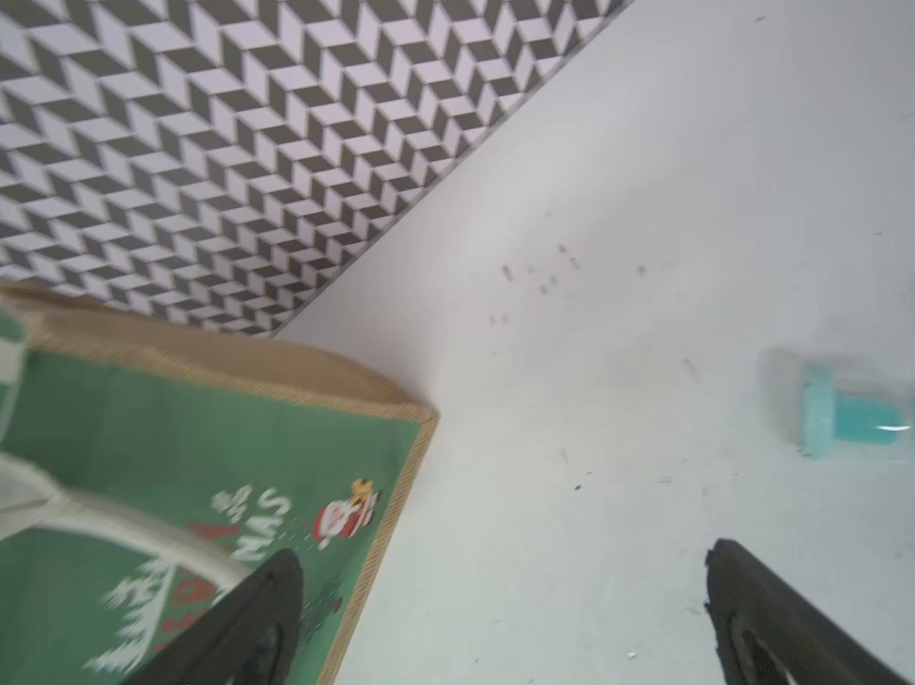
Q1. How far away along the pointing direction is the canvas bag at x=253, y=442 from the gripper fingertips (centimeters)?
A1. ~12.9 cm

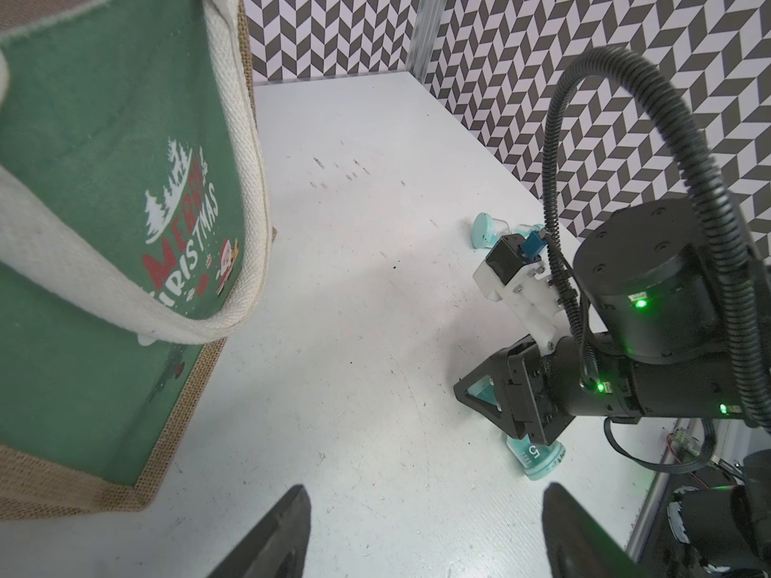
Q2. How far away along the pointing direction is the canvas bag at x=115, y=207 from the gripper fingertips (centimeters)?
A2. ~6.1 cm

